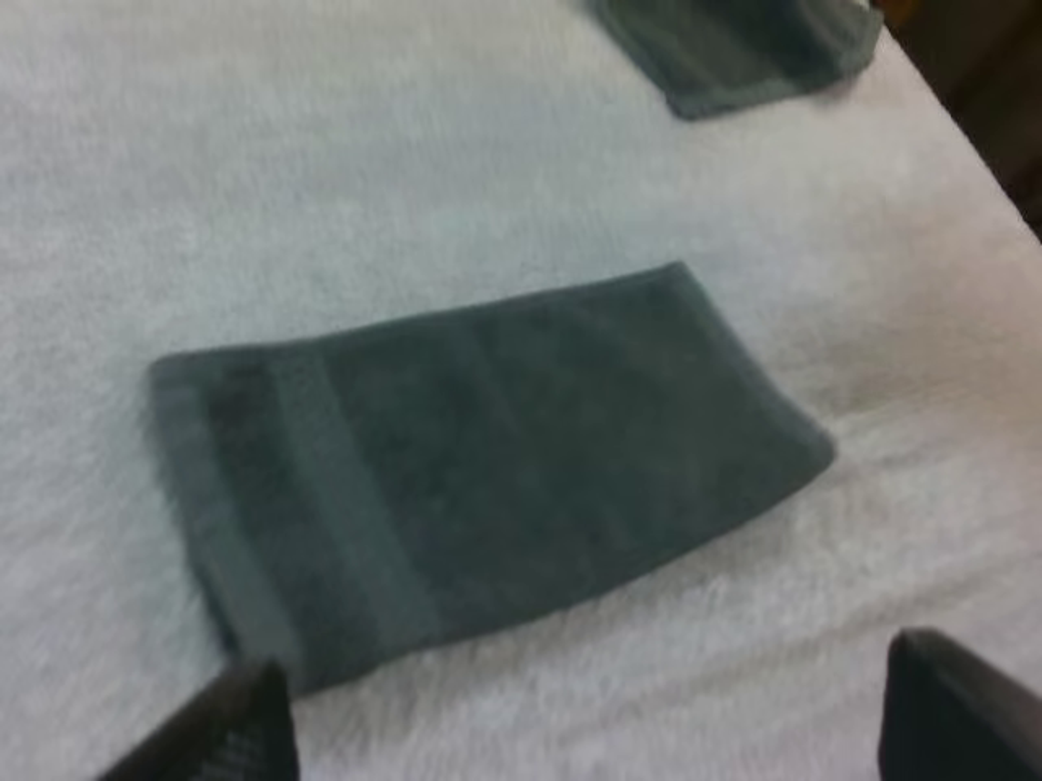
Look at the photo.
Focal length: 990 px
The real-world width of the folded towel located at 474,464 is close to 139 millimetres.
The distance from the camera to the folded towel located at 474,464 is 422 millimetres.
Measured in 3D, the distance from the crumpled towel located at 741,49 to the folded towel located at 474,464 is 315 millimetres.
